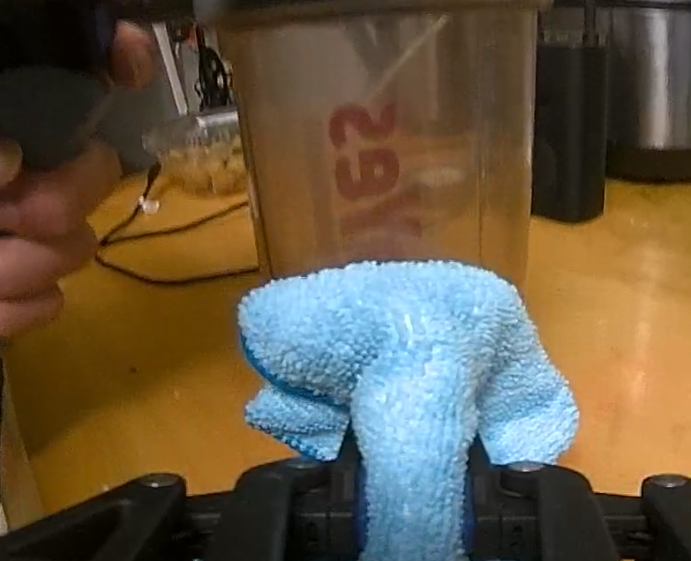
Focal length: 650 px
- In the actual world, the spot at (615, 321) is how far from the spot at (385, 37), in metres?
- 0.23 m
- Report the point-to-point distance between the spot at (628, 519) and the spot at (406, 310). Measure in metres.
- Estimated: 0.05 m.
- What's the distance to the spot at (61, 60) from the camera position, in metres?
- It's roughly 0.16 m from the lens.
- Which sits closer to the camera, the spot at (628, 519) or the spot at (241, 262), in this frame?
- The spot at (628, 519).
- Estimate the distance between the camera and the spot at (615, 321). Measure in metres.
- 0.31 m or so.
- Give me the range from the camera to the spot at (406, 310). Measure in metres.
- It's about 0.12 m away.
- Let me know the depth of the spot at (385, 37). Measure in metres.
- Maybe 0.14 m.
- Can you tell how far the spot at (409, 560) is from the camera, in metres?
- That's 0.09 m.
